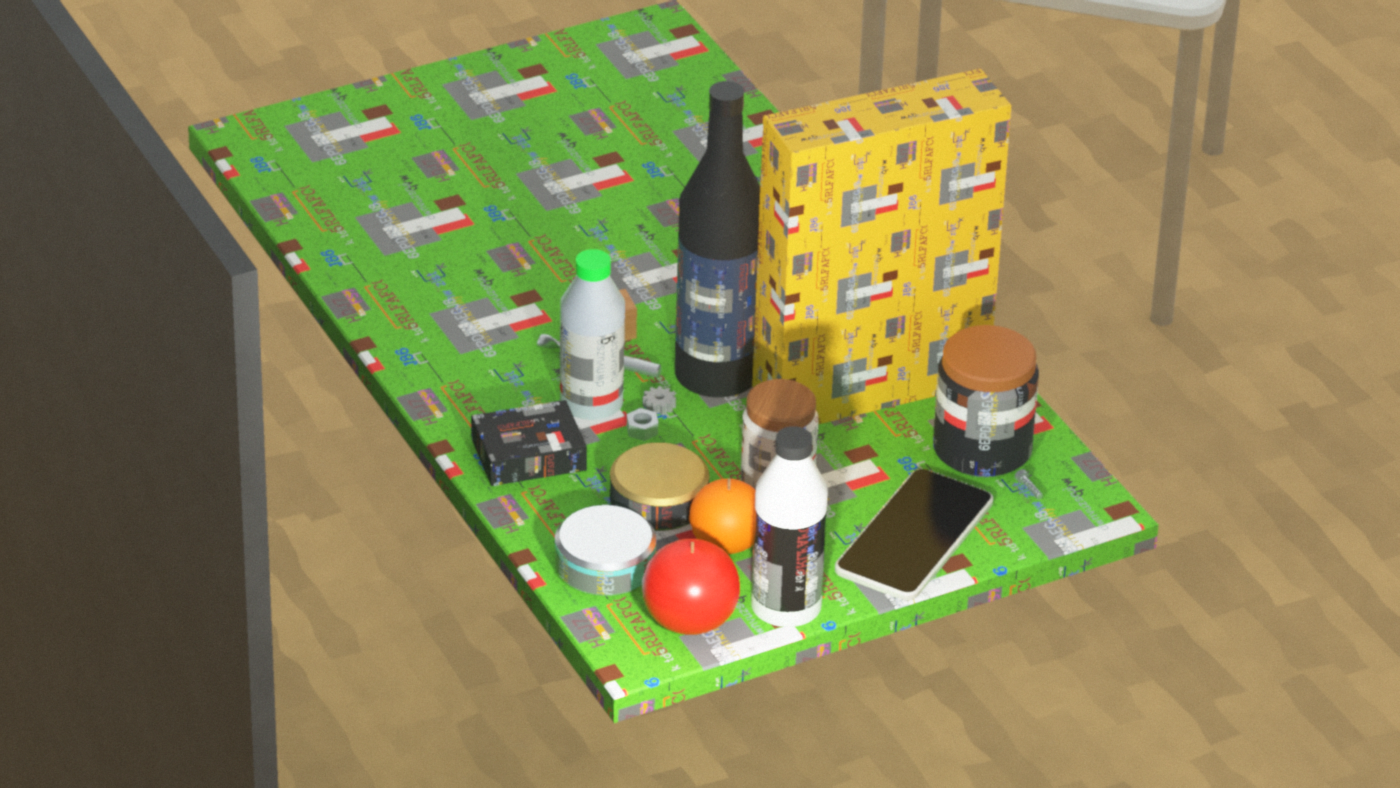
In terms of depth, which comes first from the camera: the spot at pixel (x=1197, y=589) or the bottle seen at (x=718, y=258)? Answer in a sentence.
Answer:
The bottle seen at (x=718, y=258) is closer to the camera.
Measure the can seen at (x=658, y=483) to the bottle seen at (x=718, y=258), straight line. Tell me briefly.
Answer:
Looks like 0.21 meters.
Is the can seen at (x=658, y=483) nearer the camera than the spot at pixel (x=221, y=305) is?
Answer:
No
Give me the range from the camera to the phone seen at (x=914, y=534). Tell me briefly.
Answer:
4.00 meters from the camera.
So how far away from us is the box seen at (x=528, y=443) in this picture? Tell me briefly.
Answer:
Close to 4.06 meters.
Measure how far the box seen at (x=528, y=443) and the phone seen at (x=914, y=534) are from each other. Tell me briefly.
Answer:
approx 0.34 meters
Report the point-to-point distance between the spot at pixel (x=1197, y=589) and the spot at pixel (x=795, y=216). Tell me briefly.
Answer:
Straight line: 1.52 meters.
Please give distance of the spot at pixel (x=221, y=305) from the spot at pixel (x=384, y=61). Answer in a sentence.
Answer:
That's roughly 2.78 meters.
